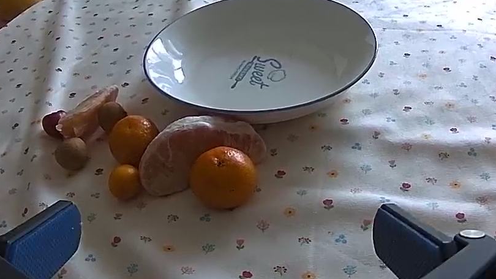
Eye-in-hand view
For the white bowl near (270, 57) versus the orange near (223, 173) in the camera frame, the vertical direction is up.
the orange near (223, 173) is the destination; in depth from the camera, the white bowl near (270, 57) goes closer
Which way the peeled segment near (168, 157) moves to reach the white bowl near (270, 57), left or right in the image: right.
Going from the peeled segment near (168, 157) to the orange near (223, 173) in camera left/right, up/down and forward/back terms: 37 millimeters right, 7 millimeters down and 22 millimeters back.
